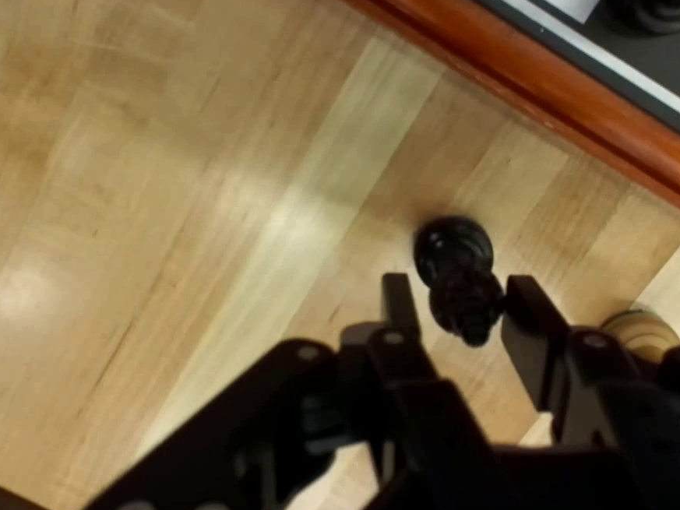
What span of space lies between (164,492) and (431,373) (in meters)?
0.053

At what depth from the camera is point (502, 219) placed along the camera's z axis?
20.2 cm

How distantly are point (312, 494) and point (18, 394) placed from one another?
12.8 cm

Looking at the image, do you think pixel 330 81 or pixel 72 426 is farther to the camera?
pixel 72 426

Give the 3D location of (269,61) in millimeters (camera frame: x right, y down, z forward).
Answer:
(-23, -65, 191)

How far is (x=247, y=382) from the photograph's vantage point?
0.109 metres

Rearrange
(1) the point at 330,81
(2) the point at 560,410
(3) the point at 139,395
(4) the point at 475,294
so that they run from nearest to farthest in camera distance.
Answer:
(2) the point at 560,410
(4) the point at 475,294
(1) the point at 330,81
(3) the point at 139,395

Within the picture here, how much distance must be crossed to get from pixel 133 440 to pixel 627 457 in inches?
8.27

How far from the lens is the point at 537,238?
0.666 feet

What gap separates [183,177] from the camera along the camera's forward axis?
20.6cm

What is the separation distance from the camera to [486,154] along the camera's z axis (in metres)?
0.195

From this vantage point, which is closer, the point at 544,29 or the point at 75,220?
the point at 544,29

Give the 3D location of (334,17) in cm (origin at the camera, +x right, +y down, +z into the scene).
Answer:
(-0.2, -7.7, 18.5)

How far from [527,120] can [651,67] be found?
40mm

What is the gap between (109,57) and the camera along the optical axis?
194 millimetres

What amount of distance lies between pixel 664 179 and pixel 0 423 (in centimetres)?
26.9

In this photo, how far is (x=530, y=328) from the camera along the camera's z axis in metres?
0.147

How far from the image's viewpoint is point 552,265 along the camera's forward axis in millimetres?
206

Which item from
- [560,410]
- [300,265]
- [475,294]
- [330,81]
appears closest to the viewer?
[560,410]

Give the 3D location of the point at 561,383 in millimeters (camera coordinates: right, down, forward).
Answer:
(50, 29, 128)

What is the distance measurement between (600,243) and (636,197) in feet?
0.065

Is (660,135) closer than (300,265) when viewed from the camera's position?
Yes

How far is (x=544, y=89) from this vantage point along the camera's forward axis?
0.171 m
